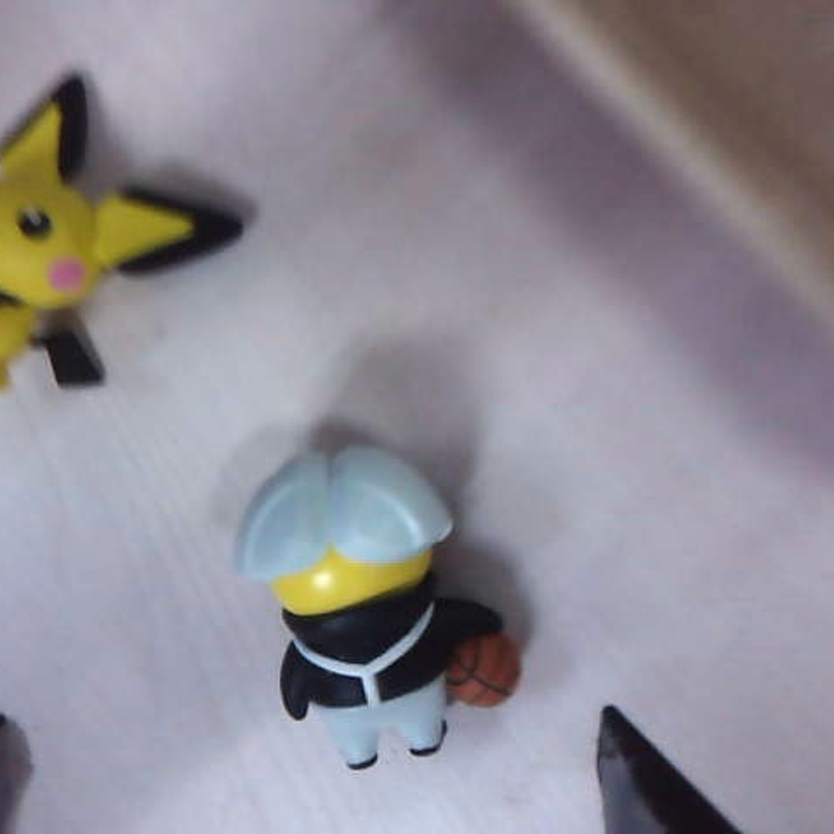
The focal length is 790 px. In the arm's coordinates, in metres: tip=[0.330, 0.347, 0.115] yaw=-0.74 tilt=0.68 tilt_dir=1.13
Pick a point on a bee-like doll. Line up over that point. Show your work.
Bee-like doll: pixel (360, 600)
Where the gripper would land: (405, 645)
Error right in the image ≈ -0.007 m
Error up in the image ≈ 0.008 m
Image right, in the arm's axes = (cos(yaw), sin(yaw)) = (cos(-0.74), sin(-0.74)) = (0.738, -0.674)
Image up, in the arm's axes = (-sin(yaw), cos(yaw)) = (0.674, 0.738)
Move = error right × image right + error up × image up = -0.007 × (0.738, -0.674) + 0.008 × (0.674, 0.738) = (0.000, 0.011) m
Goal = tip + move = (0.330, 0.347) + (0.000, 0.011) = (0.330, 0.358) m
Length of the move = √(0.000² + 0.011²) = 0.011 m
Already lined up (within 0.02 m)? 0.011 < 0.02, so yes
